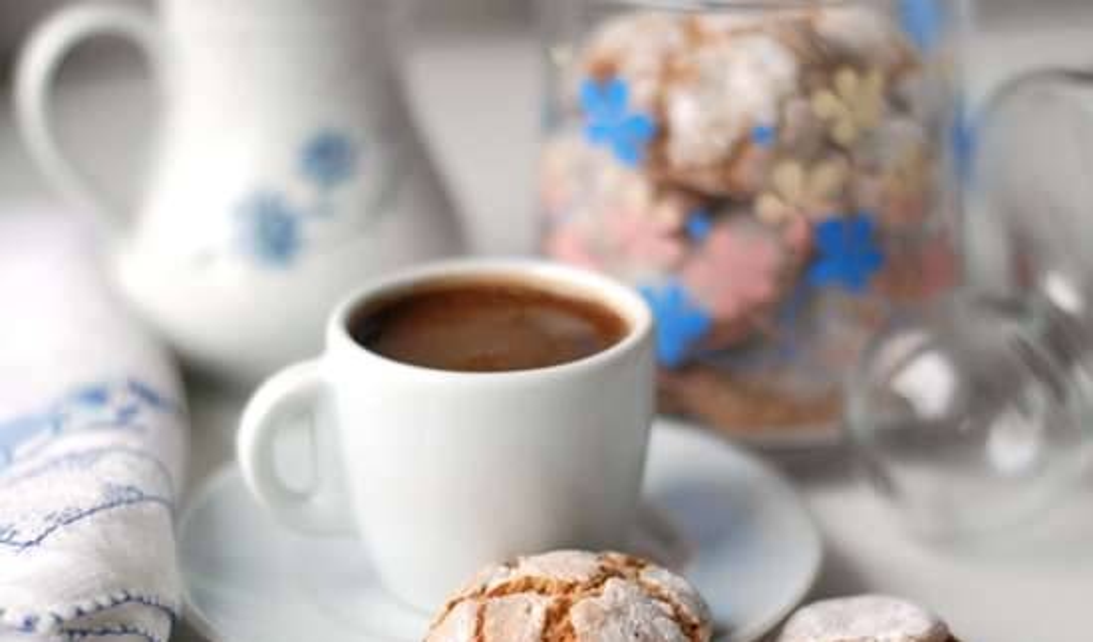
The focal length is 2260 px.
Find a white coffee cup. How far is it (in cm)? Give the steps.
Pixel: (462, 440)
Endpoints: (243, 472), (648, 416)
Apparent size = √((648 - 243)² + (472 - 416)²) = 409 px
Real size ≈ 7.9 cm
Distance from the camera = focal length × real size / apparent size = 2260 × 7.9 / 409 = 43.7 cm
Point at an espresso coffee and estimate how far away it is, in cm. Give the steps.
Pixel: (487, 326)
Endpoints: (350, 328), (626, 326)
Apparent size = √((626 - 350)² + (328 - 326)²) = 276 px
Real size ≈ 5.5 cm
Distance from the camera = focal length × real size / apparent size = 2260 × 5.5 / 276 = 45.0 cm
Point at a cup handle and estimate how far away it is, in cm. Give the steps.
Pixel: (263, 436)
Endpoints: (277, 374), (314, 533)
Apparent size = √((314 - 277)² + (533 - 374)²) = 163 px
Real size ≈ 3.2 cm
Distance from the camera = focal length × real size / apparent size = 2260 × 3.2 / 163 = 44.4 cm
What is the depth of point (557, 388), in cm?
42.4
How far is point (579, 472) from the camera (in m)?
0.43
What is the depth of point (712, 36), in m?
0.49
